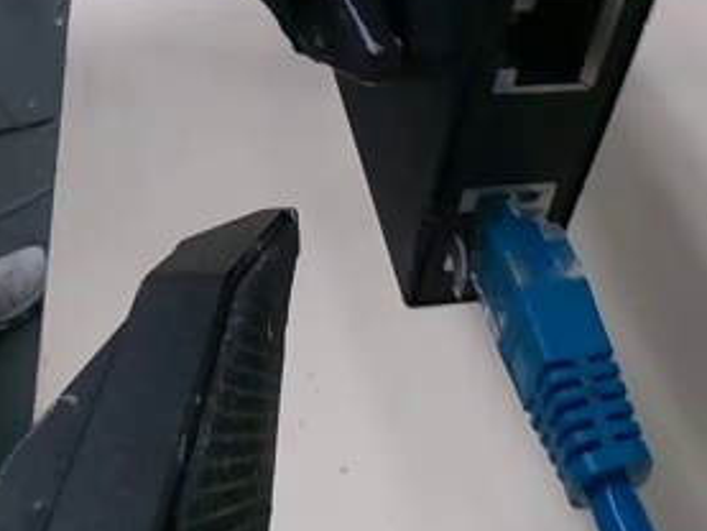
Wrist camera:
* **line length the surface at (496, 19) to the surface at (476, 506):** 12.4 centimetres
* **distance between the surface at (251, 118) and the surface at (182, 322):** 22.4 centimetres
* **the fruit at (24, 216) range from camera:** not in this picture
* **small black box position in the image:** (486, 21)
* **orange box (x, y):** not in frame
